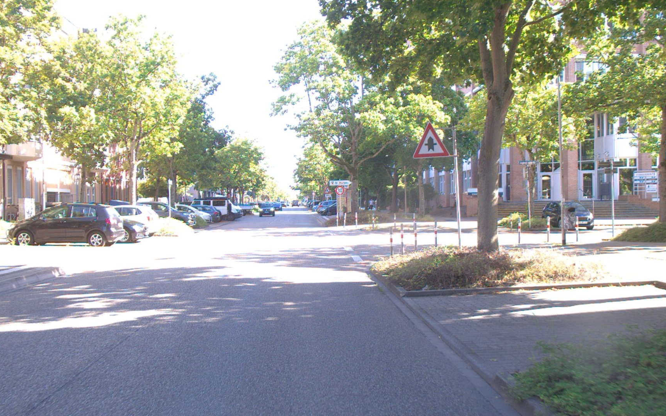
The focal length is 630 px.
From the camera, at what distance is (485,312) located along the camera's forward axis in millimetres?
8711

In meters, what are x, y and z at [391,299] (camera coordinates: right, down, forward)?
(0.97, 1.44, 10.35)

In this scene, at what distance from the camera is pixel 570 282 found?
421 inches

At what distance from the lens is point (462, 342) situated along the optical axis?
22.6 feet

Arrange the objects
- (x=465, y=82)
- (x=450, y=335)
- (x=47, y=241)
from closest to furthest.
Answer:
(x=450, y=335) < (x=465, y=82) < (x=47, y=241)

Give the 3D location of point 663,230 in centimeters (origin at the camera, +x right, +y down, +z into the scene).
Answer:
(1065, 70, 2032)

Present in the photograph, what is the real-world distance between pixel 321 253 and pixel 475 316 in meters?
10.9

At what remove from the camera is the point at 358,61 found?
48.6ft

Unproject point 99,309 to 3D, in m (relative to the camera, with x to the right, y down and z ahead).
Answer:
(-3.55, 1.47, 9.49)

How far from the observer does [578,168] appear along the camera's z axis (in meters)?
50.1

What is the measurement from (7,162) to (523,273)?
37.0 metres

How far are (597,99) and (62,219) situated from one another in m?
19.6

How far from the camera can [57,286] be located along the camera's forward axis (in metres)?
12.7

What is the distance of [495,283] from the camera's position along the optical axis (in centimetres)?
1090

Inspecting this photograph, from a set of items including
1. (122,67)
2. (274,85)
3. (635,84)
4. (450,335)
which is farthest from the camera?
(274,85)

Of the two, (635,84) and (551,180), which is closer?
(635,84)

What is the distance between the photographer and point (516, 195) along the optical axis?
48561 millimetres

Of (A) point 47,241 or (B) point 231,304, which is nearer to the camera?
(B) point 231,304

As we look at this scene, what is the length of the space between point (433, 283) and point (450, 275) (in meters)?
0.46

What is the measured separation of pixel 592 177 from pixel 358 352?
47.4 m

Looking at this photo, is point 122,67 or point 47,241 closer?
point 47,241

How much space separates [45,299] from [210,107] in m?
33.2

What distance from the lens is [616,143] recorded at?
46.3m
